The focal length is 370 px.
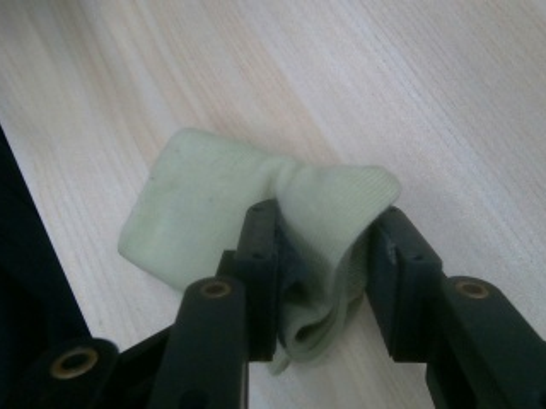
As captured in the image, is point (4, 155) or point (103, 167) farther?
point (4, 155)

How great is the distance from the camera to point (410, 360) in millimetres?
75

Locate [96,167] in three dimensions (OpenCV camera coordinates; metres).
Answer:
(-0.069, -0.014, 0.147)

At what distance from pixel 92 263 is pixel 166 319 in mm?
37

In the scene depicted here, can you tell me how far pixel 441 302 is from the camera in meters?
0.066

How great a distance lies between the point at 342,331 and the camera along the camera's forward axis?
114mm

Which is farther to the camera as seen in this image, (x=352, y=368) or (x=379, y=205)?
(x=352, y=368)

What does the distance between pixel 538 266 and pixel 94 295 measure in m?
0.152

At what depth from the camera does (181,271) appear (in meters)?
0.099

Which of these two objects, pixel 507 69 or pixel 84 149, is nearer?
pixel 507 69

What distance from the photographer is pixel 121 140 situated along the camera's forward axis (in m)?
0.146

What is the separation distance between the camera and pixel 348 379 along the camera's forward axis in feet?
0.389

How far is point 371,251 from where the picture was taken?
9.0cm

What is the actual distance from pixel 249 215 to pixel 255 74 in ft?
0.229

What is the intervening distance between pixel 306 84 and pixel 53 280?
0.700 feet

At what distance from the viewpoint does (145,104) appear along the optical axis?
14.6 centimetres

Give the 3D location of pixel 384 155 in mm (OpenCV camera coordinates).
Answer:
(38, -16, 124)

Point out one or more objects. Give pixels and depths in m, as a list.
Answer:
- wooden table (478,103): 0.119 m
- pale green rolled cloth (314,215): 0.089 m
